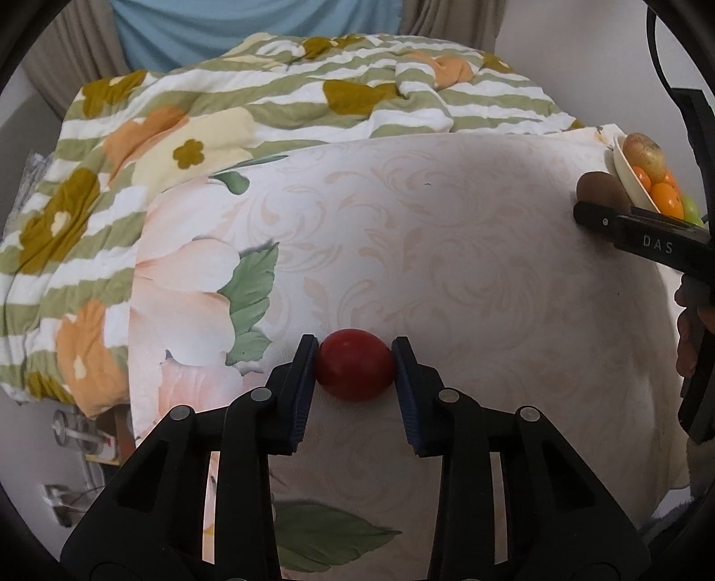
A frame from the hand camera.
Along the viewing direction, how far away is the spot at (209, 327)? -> 13 centimetres
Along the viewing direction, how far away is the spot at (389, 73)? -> 56 centimetres
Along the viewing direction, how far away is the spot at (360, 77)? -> 58 centimetres
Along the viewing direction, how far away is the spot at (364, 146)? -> 19 centimetres
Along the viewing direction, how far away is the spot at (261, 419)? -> 7 centimetres
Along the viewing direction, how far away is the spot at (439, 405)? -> 7 centimetres
